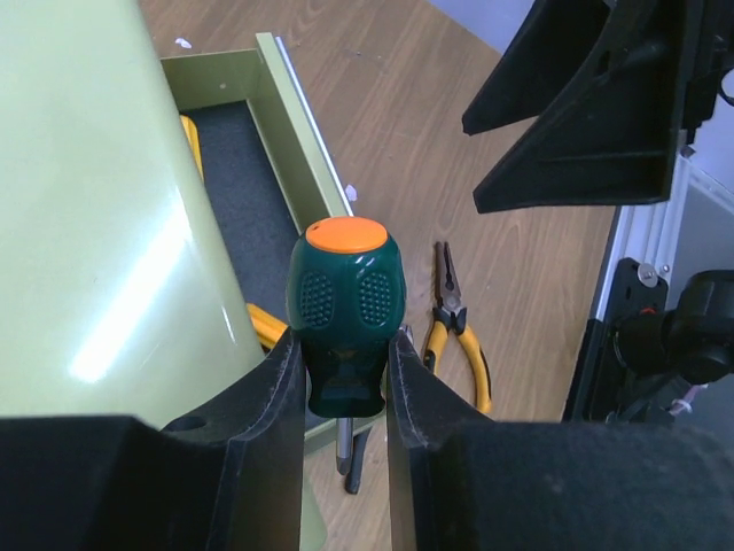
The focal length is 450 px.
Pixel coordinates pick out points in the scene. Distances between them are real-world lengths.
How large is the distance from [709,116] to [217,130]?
27.6 centimetres

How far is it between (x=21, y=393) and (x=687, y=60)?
0.805 feet

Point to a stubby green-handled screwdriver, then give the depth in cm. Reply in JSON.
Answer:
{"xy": [344, 300], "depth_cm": 11.8}

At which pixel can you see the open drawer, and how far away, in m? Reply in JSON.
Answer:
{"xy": [247, 188], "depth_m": 0.302}

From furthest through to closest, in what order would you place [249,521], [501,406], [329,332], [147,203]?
[501,406] → [147,203] → [329,332] → [249,521]

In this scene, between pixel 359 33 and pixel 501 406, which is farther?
pixel 359 33

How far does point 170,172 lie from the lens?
0.611ft

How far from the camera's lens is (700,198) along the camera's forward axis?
0.590m

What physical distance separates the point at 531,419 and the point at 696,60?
37.0 cm

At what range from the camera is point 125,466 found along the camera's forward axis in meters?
0.038

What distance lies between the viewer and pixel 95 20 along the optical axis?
188mm

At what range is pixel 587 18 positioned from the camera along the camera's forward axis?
226mm

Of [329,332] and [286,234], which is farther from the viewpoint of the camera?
[286,234]

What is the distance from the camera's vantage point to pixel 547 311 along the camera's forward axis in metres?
0.465

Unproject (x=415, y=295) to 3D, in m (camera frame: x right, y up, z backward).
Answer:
(0.042, -0.013, -0.417)

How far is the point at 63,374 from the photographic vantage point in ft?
0.489

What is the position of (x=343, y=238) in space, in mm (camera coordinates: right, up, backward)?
(-7, 12, -122)

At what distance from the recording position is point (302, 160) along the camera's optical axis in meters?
0.266

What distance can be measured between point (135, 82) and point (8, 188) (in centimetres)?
6.8
